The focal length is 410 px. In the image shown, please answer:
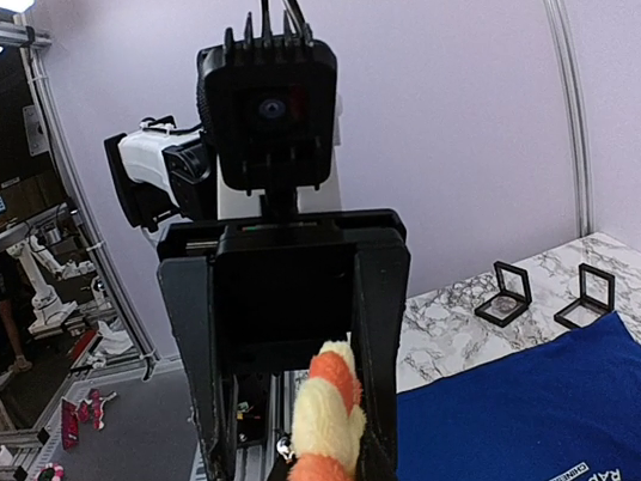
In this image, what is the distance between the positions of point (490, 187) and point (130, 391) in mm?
851

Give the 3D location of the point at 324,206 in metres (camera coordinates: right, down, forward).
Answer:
(0.002, -0.018, 0.215)

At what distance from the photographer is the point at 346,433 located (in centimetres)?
6.9

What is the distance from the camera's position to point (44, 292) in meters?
1.182

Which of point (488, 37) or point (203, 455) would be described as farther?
point (488, 37)

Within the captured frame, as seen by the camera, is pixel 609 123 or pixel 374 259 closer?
pixel 374 259

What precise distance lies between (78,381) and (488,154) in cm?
106.6

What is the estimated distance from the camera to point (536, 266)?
2.432ft

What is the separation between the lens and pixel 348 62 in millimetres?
673

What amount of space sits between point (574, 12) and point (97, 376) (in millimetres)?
1319

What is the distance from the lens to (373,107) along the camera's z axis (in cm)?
70.4

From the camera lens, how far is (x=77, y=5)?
596 millimetres

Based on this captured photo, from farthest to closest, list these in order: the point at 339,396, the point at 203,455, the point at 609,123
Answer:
1. the point at 609,123
2. the point at 203,455
3. the point at 339,396

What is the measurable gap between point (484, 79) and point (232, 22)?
482 mm

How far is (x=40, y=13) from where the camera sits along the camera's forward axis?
0.589 meters

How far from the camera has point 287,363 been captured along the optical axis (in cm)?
17.7

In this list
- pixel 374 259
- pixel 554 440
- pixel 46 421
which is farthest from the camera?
pixel 46 421

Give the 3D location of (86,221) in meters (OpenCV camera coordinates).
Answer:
(-0.462, -0.036, 0.717)

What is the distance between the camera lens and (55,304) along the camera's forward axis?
1.211 meters

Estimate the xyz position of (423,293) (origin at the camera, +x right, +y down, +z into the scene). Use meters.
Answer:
(0.215, 0.111, 0.828)

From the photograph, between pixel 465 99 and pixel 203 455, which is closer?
pixel 203 455

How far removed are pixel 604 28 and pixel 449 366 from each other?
25.99 inches

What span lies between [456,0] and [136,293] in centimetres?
86.1
